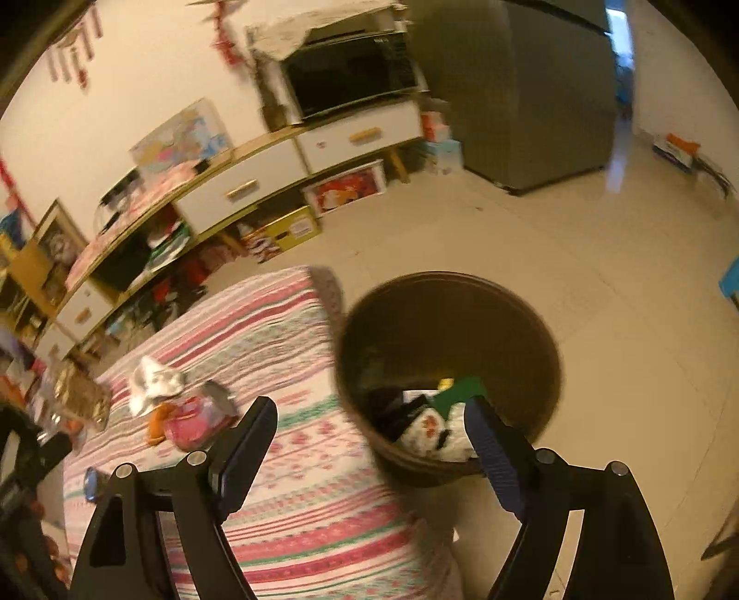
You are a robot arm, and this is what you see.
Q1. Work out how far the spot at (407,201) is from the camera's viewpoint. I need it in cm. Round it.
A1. 102 cm.

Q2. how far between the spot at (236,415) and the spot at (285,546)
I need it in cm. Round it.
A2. 15 cm.

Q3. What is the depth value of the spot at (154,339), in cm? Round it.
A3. 41 cm.

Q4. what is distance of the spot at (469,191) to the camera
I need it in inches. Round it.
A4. 38 in.

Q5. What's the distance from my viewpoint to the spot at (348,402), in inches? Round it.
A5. 10 in.

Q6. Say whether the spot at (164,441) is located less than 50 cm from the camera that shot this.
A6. Yes.

